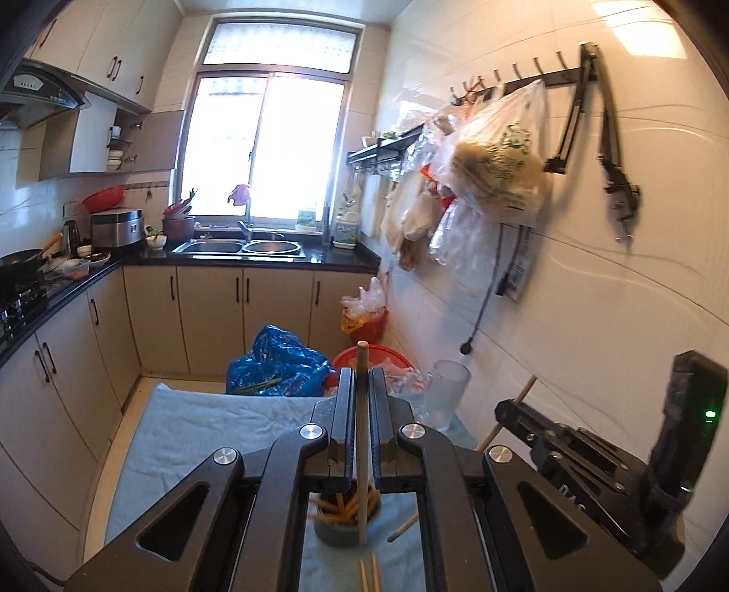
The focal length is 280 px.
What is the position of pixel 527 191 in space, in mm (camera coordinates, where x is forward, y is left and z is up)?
(458, -331, 224)

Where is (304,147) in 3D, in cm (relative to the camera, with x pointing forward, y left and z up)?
(169.9, 40.1, 108.5)

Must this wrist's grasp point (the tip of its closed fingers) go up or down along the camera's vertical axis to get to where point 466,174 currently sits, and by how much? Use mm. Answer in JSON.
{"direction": "up", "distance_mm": 297}

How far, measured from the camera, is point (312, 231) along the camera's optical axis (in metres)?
1.878

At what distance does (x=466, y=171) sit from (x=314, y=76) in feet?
5.795

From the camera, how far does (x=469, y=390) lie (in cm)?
75.3

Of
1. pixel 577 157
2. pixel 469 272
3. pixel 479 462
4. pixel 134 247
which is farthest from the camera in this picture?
pixel 134 247

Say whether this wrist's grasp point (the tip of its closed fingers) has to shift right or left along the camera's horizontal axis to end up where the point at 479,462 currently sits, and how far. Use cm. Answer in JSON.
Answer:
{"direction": "right", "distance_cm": 3.4}

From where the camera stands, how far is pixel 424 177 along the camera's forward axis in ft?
2.966

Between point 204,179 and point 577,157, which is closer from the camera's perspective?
point 577,157

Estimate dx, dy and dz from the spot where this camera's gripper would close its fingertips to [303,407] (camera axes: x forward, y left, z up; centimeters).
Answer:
(43.7, 12.6, -18.9)

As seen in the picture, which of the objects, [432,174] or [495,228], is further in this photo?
[495,228]

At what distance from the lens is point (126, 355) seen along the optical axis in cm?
114.4

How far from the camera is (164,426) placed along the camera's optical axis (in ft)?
1.334

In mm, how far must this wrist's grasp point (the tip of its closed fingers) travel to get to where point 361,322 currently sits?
1160

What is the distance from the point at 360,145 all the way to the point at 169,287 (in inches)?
58.81

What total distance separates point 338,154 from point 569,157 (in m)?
1.602

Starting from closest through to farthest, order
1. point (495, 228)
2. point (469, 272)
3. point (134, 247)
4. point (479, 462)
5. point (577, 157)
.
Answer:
point (479, 462) < point (577, 157) < point (495, 228) < point (469, 272) < point (134, 247)

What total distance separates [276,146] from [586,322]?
1948 millimetres

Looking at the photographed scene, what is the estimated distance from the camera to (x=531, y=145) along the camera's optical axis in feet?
1.380

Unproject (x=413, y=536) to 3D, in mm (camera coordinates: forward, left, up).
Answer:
(318, -79, -361)

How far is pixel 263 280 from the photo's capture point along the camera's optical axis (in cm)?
135.2

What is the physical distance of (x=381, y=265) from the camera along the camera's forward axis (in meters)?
1.469

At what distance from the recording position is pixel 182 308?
127.1 cm

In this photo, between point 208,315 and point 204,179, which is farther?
point 204,179

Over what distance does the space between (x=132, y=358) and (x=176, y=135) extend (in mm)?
1449

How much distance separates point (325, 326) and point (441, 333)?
2.576 feet
